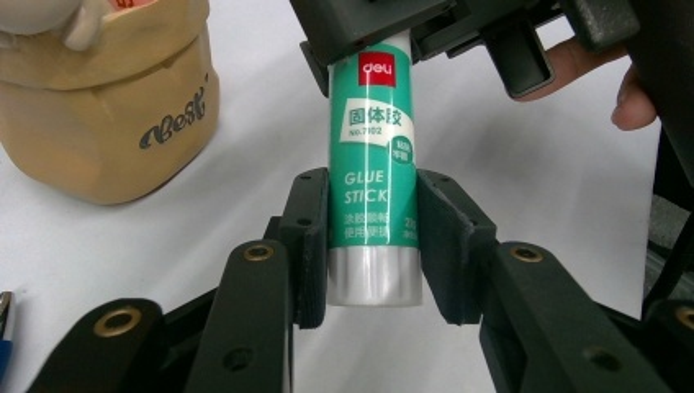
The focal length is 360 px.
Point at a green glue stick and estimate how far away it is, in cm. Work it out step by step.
Location: (374, 269)
Endpoints: (329, 168), (414, 168)
Span in the image = 414 - 329 = 85 px
Physical span ≈ 2.1 cm
Distance = focal length · physical span / span in the image = 360 · 2.1 / 85 = 8.9 cm
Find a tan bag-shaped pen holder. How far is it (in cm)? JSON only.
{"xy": [108, 108], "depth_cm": 11.1}
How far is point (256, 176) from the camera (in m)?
0.17
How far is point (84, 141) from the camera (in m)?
0.12
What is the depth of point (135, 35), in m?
0.10
